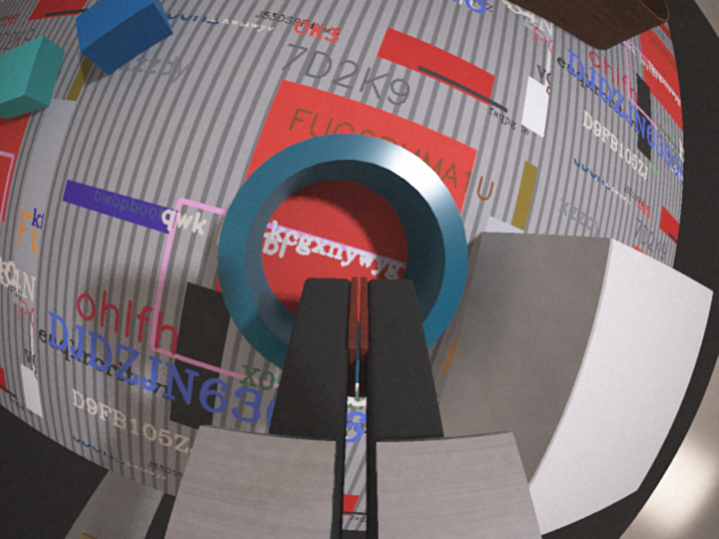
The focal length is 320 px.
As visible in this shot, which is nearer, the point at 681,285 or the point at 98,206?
the point at 681,285

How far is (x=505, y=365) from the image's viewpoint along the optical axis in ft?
0.434

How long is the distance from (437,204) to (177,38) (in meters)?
0.175

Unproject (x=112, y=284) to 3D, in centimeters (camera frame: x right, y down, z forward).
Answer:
(-13.9, 0.9, 14.4)

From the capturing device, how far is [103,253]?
5.53 inches

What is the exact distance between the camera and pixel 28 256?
0.128 m

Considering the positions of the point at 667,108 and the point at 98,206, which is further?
the point at 667,108

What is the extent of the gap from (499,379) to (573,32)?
26.9 cm

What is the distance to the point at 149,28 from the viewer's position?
113 millimetres

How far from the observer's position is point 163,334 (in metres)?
0.152

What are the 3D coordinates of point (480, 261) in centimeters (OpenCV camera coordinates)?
(6.8, -0.5, 17.2)

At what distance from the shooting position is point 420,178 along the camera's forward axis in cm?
11.7

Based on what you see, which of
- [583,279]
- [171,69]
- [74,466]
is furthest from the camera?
[74,466]

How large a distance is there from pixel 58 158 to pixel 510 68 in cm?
29.4

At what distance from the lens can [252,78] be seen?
0.472 ft

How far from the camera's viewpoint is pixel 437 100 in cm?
16.2

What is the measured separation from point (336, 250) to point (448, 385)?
0.104 metres

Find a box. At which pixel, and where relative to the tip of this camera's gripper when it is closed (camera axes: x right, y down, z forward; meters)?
(574, 363), offset (0.077, 0.024, -0.001)

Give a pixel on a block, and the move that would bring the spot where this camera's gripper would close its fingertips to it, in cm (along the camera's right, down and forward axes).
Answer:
(120, 31), offset (-12.5, -13.4, 0.7)
